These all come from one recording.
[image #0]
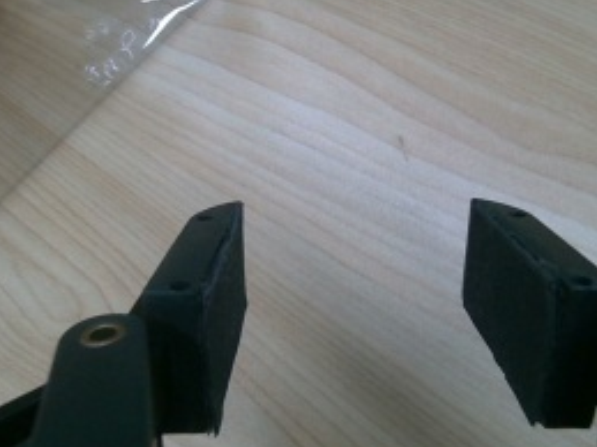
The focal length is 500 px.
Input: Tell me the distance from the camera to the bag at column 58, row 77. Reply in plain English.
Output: Somewhere near 0.192 m.
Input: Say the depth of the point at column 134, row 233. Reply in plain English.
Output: I'd estimate 0.164 m.
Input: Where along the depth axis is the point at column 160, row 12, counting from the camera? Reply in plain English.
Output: Close to 0.201 m.
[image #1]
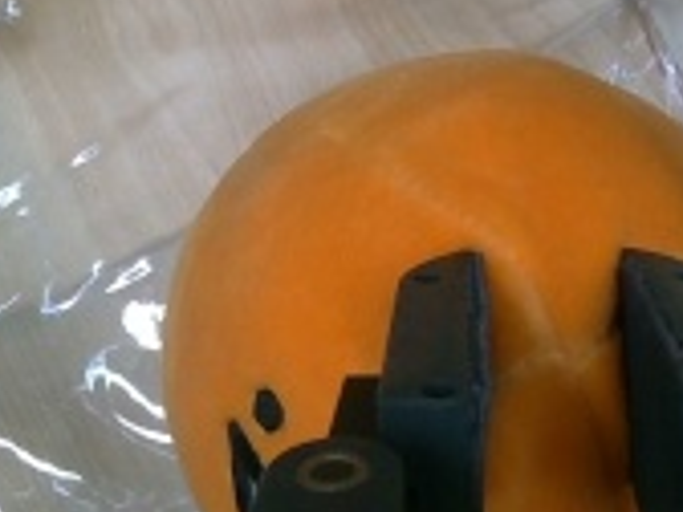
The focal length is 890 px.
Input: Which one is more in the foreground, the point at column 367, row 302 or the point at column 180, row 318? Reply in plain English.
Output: Going with the point at column 367, row 302.
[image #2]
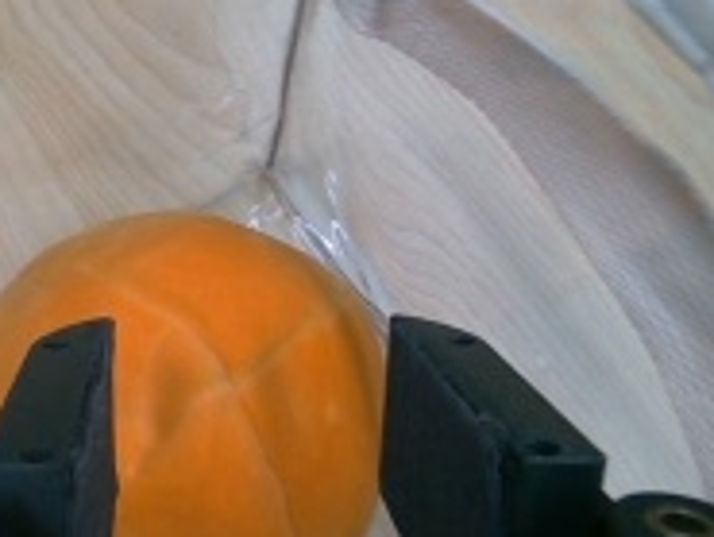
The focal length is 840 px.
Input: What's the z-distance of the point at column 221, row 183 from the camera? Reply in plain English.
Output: The camera is 0.327 m from the point at column 221, row 183.
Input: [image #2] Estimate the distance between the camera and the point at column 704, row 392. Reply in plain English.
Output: Maybe 0.178 m.
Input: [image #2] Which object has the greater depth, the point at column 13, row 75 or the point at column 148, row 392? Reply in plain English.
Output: The point at column 13, row 75 is the more distant one.
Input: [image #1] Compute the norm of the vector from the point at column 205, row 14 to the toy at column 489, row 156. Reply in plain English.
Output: Approximately 0.159 m.
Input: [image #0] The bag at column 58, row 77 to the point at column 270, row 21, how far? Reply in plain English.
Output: Straight line: 0.084 m.
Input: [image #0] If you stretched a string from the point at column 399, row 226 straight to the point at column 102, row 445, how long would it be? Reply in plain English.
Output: That's roughly 0.119 m.
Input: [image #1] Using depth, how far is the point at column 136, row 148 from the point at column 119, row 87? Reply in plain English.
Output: About 0.018 m, straight-line.
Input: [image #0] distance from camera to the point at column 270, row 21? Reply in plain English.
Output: The point at column 270, row 21 sits about 0.194 m away.
